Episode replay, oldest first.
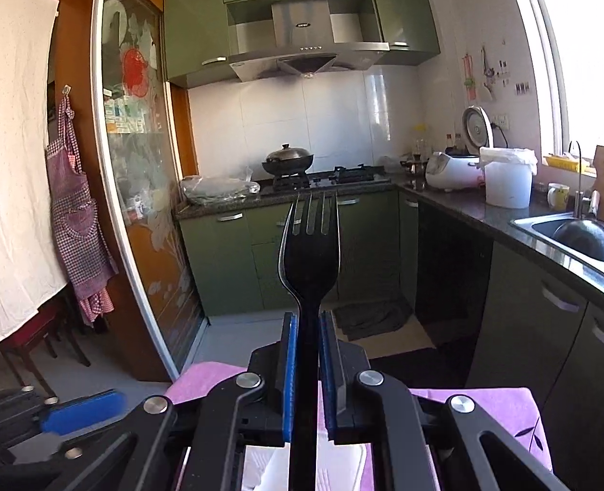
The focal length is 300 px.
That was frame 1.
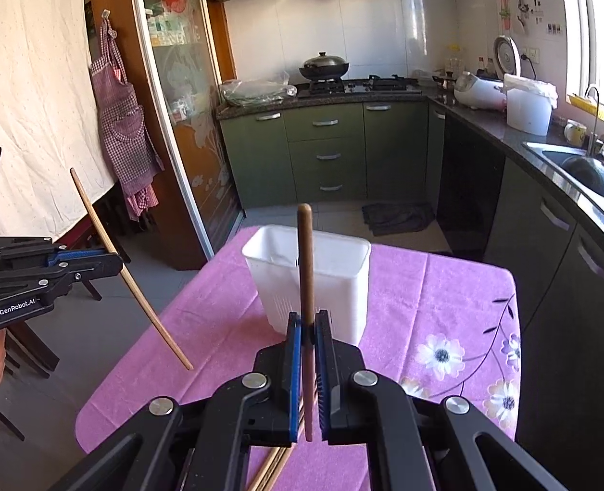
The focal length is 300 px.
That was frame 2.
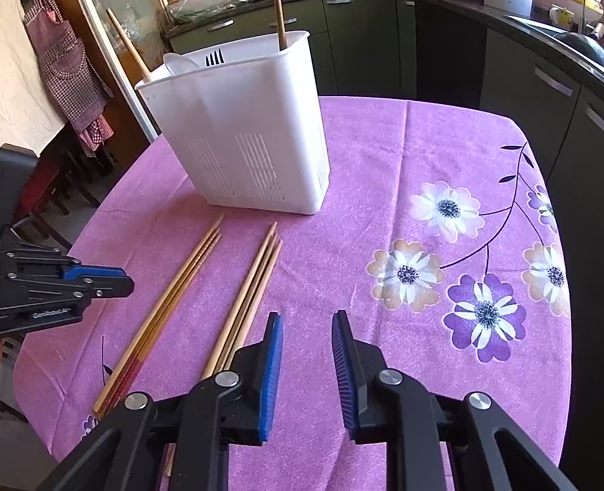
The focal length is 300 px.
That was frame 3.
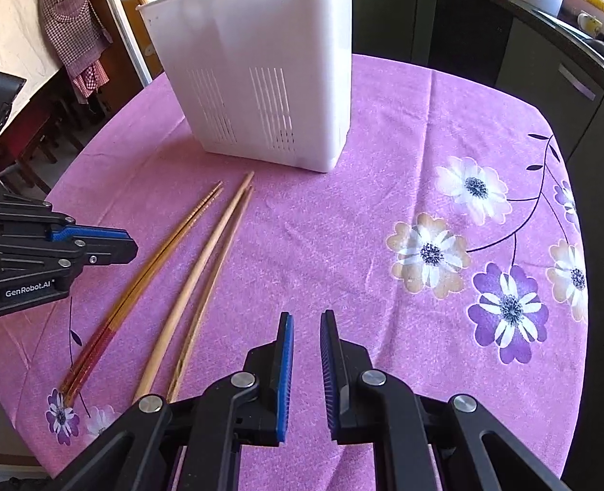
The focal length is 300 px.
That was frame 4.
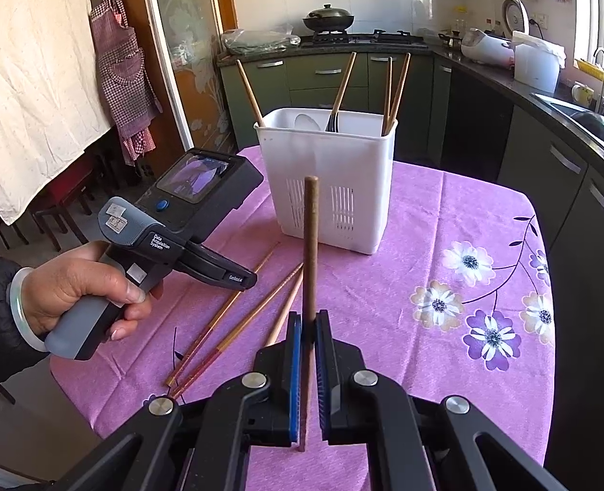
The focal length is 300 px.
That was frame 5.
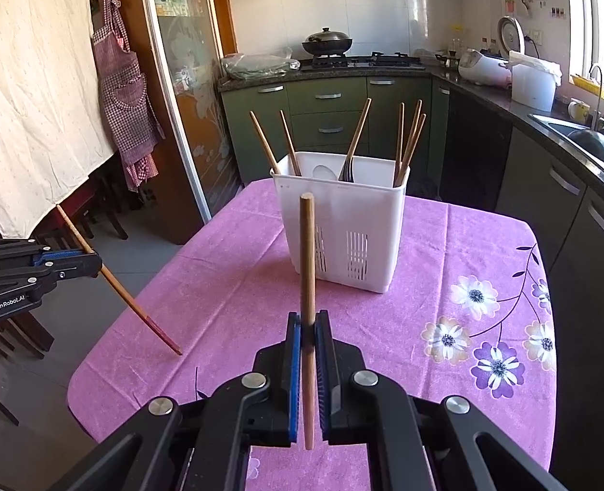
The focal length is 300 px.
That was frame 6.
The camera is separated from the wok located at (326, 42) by 147.0 centimetres.
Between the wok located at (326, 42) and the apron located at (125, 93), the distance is 116.6 centimetres.
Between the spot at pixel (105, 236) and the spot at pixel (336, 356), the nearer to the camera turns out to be the spot at pixel (336, 356).
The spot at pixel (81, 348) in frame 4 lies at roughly 17.7 centimetres from the camera.
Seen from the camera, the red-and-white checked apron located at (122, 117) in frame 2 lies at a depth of 105.3 centimetres.
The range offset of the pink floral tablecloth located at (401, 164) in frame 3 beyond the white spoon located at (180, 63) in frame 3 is 8.6 centimetres.
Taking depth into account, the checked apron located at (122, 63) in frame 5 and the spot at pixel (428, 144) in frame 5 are 180.8 centimetres apart.
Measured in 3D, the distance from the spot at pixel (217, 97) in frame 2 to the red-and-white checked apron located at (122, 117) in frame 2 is 79.4 centimetres.
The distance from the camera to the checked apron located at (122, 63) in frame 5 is 92.6 centimetres.
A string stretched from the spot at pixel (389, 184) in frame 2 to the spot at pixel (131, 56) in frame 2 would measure 166.5 centimetres.
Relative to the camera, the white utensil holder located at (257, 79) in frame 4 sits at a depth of 17.0 centimetres.
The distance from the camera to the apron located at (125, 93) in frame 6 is 99.9 centimetres.
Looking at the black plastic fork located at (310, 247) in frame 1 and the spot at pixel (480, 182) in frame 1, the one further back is the spot at pixel (480, 182) in frame 1.
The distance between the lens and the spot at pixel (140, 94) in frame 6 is 104.9 centimetres.
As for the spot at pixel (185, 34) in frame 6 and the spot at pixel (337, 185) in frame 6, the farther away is the spot at pixel (185, 34) in frame 6.
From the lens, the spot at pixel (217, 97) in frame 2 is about 169.8 centimetres away.
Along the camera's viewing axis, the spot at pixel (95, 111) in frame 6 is 97.8 centimetres out.
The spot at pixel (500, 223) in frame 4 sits 19.8 centimetres from the camera.
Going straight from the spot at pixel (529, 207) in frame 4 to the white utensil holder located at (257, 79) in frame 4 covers 24.2 centimetres.
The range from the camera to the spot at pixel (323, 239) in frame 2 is 34.9 centimetres.
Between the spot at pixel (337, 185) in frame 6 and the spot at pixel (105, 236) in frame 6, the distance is 224.6 centimetres.
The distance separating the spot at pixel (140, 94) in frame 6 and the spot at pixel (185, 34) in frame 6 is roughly 44.4 centimetres.
